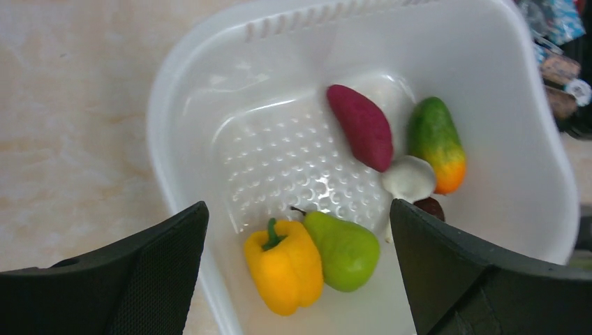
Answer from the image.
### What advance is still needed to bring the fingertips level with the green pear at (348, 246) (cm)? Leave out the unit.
5.3

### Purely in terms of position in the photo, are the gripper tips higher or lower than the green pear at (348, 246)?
higher

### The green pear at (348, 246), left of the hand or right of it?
right

